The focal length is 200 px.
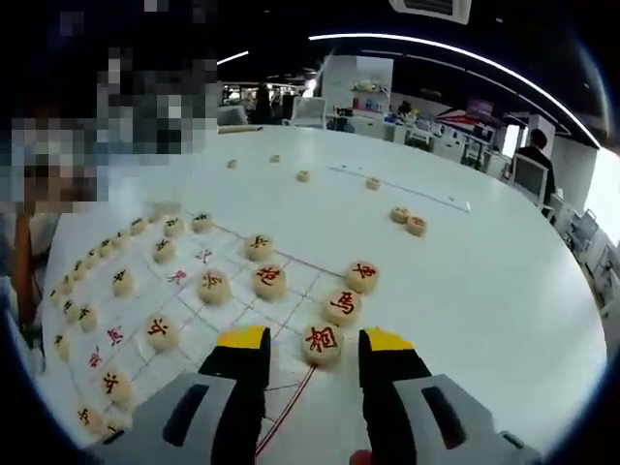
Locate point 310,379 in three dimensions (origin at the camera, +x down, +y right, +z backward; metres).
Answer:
(0.087, -0.002, -0.101)

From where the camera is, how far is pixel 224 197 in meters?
0.29

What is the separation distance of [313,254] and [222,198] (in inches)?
7.09

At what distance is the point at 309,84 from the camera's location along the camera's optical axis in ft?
13.45

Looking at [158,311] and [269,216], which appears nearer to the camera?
[158,311]

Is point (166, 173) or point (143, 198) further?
point (166, 173)

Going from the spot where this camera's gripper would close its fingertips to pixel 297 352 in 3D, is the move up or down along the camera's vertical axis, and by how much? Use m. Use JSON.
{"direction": "down", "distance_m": 0.020}

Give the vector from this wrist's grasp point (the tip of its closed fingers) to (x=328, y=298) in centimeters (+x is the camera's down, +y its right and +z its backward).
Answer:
(-1.1, 0.0, -1.0)

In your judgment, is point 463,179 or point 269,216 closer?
point 269,216

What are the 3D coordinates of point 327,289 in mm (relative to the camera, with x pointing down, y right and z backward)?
(43, 12, -160)

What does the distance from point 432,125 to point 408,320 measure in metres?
5.37

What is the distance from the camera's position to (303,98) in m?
2.14

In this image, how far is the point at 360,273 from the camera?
158 mm

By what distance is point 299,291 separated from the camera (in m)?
0.16

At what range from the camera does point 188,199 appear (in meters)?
0.28

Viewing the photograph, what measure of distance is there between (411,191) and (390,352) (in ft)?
1.07

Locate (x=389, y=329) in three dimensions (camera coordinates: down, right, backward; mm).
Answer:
(69, 55, -130)

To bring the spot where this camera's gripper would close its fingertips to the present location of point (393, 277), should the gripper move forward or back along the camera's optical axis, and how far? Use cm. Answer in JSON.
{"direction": "forward", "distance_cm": 4.4}

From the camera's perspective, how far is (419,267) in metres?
0.18

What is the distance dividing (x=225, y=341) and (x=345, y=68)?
5.26m

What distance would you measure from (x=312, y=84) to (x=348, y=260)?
542.1 cm

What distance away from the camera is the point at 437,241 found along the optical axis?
219mm

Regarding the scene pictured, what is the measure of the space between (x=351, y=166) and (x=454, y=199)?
236 millimetres

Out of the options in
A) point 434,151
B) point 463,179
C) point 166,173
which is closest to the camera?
point 166,173

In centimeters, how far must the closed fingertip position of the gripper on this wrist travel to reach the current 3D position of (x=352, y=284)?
3.9

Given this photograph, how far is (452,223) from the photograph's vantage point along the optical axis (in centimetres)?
25.8

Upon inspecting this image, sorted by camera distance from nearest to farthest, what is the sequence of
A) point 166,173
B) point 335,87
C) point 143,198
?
point 143,198 → point 166,173 → point 335,87
